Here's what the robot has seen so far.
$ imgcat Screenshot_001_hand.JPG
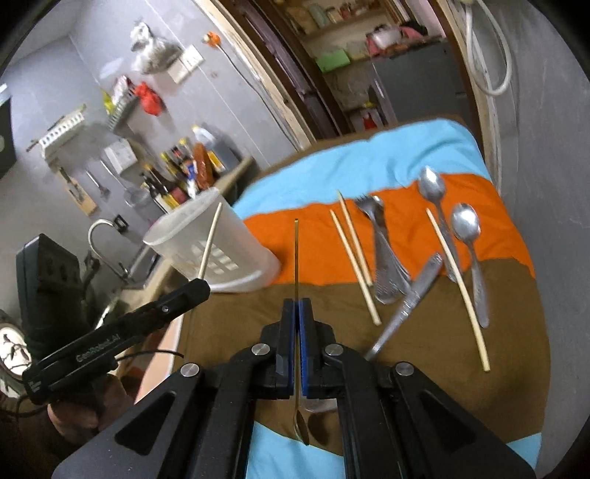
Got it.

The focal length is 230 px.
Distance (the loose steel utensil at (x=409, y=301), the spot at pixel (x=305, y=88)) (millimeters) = 1430
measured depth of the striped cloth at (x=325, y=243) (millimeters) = 285
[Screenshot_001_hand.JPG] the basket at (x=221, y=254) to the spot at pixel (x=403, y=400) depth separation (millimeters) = 207
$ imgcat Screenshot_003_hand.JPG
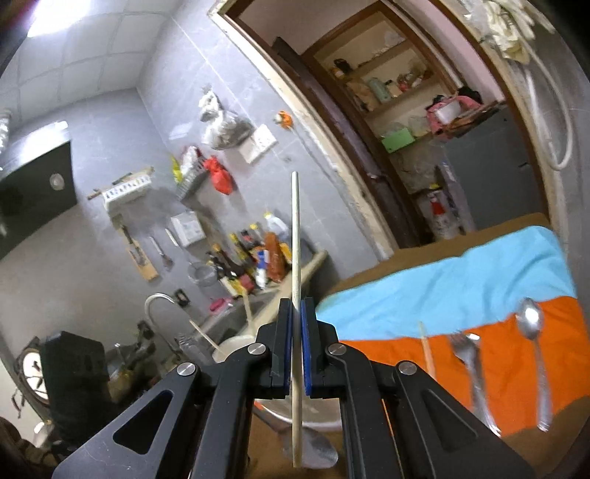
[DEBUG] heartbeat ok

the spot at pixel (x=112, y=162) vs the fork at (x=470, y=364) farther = spot at pixel (x=112, y=162)
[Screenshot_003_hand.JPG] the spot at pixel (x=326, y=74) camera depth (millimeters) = 1519
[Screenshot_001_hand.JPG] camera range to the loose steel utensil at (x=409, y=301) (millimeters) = 171
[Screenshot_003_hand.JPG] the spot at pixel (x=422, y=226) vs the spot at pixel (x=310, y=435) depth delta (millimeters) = 1559
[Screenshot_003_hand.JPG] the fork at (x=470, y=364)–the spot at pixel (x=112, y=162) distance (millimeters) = 1437
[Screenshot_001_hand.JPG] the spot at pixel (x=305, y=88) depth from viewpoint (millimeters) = 1164
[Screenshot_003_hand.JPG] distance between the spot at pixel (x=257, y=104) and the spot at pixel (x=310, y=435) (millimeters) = 948
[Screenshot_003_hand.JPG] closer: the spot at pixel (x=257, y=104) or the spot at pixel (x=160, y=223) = spot at pixel (x=257, y=104)
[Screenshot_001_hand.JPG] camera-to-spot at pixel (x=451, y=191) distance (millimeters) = 228
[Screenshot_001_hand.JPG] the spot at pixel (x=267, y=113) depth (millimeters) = 727
